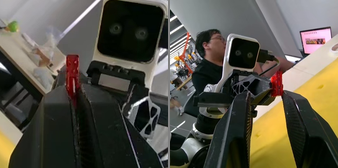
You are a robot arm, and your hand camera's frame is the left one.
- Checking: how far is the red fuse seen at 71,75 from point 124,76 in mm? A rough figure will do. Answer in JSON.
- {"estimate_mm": 102}
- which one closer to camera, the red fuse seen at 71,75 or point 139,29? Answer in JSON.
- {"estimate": "red fuse seen at 71,75"}
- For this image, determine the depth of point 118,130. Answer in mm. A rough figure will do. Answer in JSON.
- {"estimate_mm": 70}
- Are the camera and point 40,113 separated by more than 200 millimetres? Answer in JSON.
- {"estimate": false}
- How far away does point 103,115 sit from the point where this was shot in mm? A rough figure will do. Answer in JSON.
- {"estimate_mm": 74}
